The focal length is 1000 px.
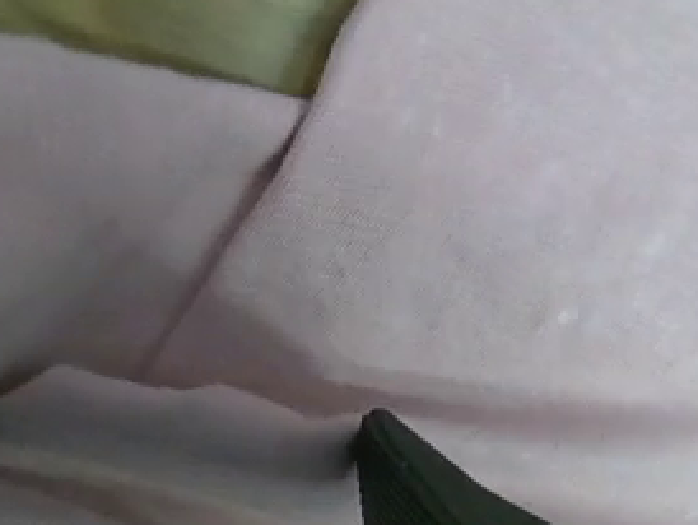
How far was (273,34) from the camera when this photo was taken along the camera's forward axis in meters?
0.148

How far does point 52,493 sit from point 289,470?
3.8 centimetres

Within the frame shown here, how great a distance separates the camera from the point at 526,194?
16.4 centimetres

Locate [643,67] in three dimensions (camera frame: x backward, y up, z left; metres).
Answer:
(-0.165, 0.030, -0.045)

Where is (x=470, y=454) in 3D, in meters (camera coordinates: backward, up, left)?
(-0.175, -0.033, -0.020)

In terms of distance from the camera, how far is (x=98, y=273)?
5.80 inches

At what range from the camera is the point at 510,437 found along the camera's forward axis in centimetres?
17.6

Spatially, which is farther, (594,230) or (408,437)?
(594,230)

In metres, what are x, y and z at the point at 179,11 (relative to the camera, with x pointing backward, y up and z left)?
(-0.144, 0.036, 0.025)

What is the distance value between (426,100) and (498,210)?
0.022m

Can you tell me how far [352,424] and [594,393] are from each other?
44 mm

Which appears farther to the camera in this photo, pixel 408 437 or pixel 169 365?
pixel 169 365

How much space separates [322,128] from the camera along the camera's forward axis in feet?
0.498

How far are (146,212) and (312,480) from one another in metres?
0.052

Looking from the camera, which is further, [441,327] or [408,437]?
[441,327]

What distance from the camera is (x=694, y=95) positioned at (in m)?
0.169

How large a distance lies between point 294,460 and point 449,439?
2.9cm

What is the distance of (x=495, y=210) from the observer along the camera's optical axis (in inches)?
6.43

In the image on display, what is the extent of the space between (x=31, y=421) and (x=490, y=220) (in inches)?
3.09

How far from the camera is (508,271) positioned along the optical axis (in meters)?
0.167

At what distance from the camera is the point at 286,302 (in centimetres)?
15.7
